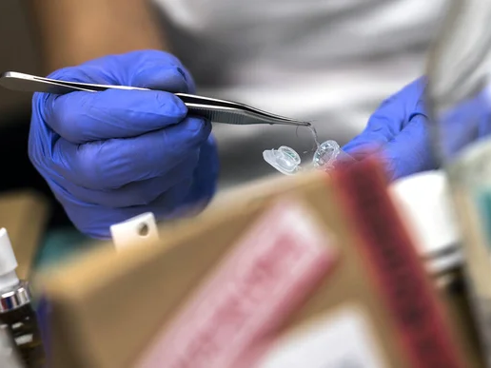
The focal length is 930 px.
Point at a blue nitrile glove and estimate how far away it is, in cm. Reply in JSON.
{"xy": [124, 144], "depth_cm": 45.7}
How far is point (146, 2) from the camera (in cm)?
63.5
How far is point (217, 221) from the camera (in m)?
0.234
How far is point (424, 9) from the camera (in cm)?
57.9
